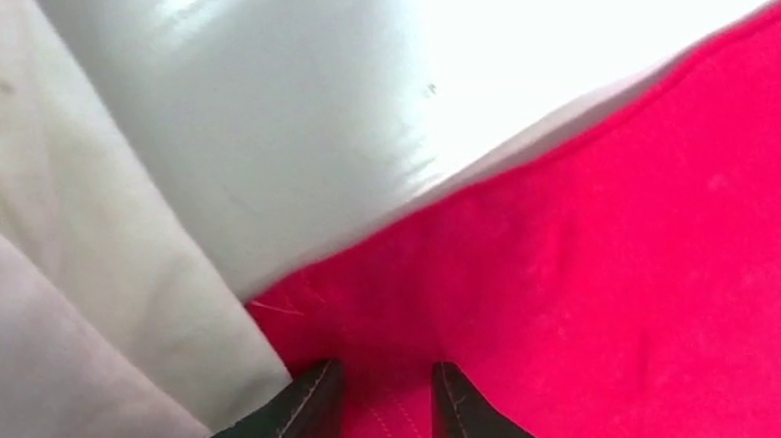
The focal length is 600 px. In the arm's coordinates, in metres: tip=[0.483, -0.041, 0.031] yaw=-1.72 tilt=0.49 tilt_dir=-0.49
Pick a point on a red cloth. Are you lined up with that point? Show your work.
Red cloth: pixel (675, 287)
Spot straight below the gripper: (383, 365)
Gap right in the image ~ 0.076 m
Gap up in the image ~ 0.018 m
Image right, in the arm's axes = (cos(yaw), sin(yaw)) = (cos(-1.72), sin(-1.72)) = (-0.149, -0.989)
Image up, in the arm's axes = (-sin(yaw), cos(yaw)) = (0.989, -0.149)
Move = gap right * image right + gap up * image up = 0.076 * (-0.149, -0.989) + 0.018 * (0.989, -0.149) = (0.006, -0.078) m
New position = tip + move = (0.483, -0.041) + (0.006, -0.078) = (0.489, -0.119) m
Distance to move = sqrt(0.006**2 + (-0.078)**2) = 0.078 m
Lined up (within 0.02 m)? 0.078 >= 0.02, so no
